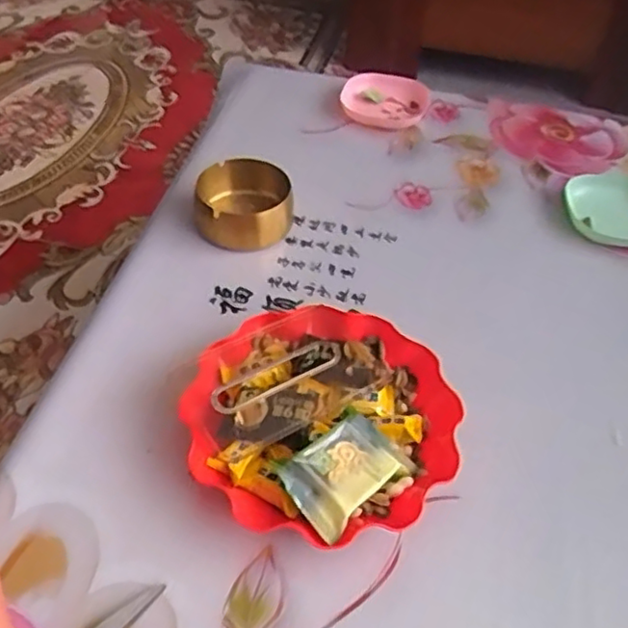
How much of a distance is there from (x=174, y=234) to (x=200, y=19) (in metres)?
1.565

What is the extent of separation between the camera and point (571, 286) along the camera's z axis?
0.744 meters

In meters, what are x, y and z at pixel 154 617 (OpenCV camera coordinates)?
(-0.118, 0.224, 0.484)

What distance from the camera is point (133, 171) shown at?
1.539 metres

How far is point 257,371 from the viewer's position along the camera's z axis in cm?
59.6

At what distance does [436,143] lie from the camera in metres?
0.936

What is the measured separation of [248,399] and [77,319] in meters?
0.773

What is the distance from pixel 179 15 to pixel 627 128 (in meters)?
1.576

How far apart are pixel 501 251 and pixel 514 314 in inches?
3.43

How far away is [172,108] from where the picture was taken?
171.9 cm

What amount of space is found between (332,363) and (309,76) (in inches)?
25.34

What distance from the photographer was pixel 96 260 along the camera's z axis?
1.324 m

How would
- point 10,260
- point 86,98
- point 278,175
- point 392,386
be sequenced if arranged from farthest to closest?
point 86,98, point 10,260, point 278,175, point 392,386

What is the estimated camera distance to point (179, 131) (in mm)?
1633

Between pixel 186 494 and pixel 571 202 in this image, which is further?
pixel 571 202

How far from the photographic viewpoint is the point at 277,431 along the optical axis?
0.540 meters

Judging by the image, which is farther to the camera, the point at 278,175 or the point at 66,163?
the point at 66,163

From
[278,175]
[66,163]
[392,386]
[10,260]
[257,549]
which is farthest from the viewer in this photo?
[66,163]

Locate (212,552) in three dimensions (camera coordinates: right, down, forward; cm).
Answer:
(-8.1, 19.0, 52.1)

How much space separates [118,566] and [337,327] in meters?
0.275

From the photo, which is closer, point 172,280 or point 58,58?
point 172,280

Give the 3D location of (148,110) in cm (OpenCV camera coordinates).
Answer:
(-43.3, -53.5, 172.0)

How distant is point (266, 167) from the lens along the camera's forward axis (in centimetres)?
78.9
